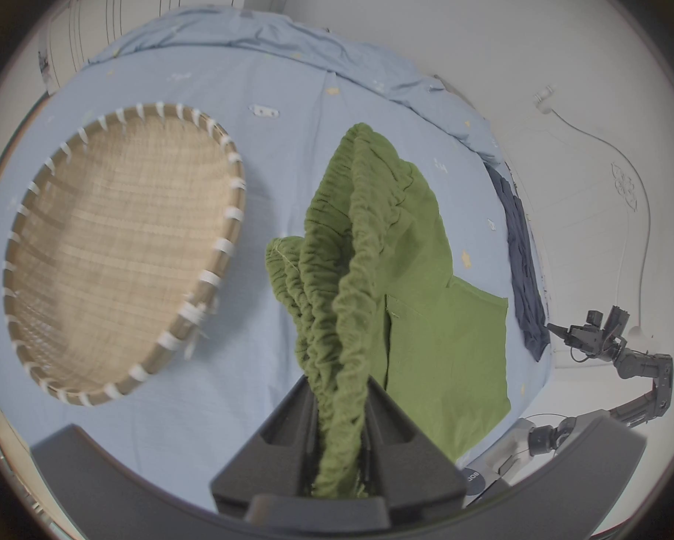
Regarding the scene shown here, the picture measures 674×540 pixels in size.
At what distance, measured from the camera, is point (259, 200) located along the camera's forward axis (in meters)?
0.209

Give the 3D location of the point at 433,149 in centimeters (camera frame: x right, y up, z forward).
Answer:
(25.1, 31.4, 41.9)

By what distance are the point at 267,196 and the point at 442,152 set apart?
49.2cm

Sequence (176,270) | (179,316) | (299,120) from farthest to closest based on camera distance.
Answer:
(299,120) > (176,270) > (179,316)

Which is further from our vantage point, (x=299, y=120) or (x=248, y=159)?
(x=299, y=120)

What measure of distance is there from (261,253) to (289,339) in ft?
0.310

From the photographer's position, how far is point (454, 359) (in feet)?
0.812

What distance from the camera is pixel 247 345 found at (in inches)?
6.65

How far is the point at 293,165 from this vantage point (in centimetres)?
23.9

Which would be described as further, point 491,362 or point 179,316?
point 491,362

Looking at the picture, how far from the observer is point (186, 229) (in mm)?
162

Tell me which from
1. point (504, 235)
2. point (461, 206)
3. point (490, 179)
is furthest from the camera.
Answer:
point (490, 179)

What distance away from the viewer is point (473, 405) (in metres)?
0.244

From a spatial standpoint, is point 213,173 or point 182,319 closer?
point 182,319

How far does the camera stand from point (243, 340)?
0.553 ft

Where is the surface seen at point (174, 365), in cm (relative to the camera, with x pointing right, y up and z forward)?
(-15.4, -9.0, 13.6)

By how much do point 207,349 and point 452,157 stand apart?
26.71 inches

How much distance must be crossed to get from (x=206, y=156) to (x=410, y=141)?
42.2 centimetres

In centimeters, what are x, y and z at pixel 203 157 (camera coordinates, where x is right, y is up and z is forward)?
(-14.1, 11.8, 15.9)

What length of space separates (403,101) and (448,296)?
547mm

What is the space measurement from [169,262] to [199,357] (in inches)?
3.77

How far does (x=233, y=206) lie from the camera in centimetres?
12.3

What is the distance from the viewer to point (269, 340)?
0.178 meters
